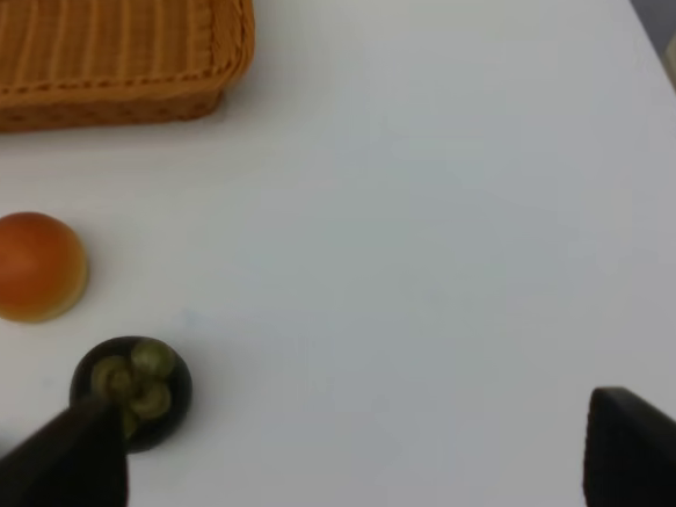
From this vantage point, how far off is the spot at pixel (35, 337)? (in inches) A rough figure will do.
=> The spot at pixel (35, 337) sits about 17 in away.
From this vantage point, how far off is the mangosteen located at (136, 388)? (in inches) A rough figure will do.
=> The mangosteen located at (136, 388) sits about 14 in away.
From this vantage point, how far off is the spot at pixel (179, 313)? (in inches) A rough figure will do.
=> The spot at pixel (179, 313) sits about 17 in away.
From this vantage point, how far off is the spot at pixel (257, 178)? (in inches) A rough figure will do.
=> The spot at pixel (257, 178) sits about 19 in away.
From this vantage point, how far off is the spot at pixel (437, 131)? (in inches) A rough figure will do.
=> The spot at pixel (437, 131) sits about 20 in away.
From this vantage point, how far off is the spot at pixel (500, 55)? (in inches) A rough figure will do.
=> The spot at pixel (500, 55) sits about 21 in away.
